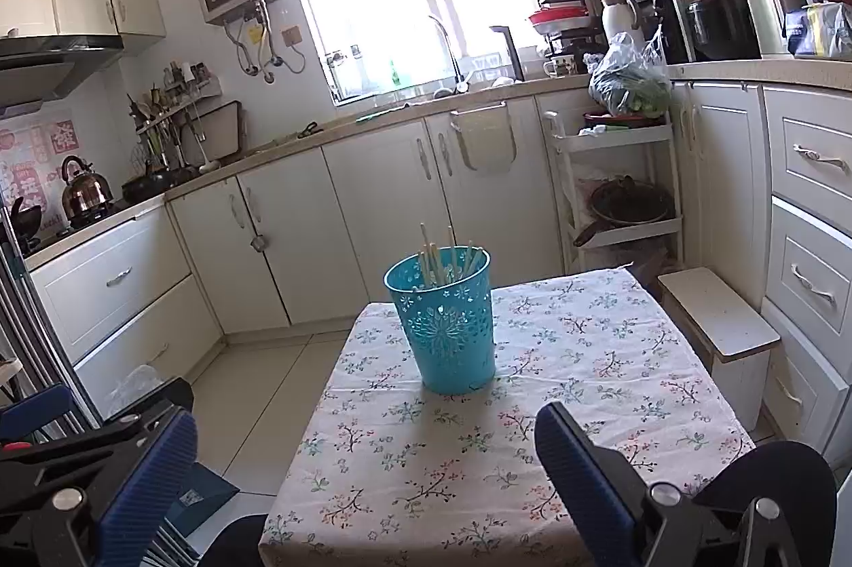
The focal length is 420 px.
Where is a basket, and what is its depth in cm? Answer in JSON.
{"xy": [447, 325], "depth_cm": 46.8}
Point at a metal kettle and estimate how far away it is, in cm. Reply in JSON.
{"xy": [85, 193], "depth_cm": 144.2}
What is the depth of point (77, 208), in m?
1.43
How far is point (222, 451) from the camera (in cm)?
120.7
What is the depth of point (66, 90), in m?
1.50
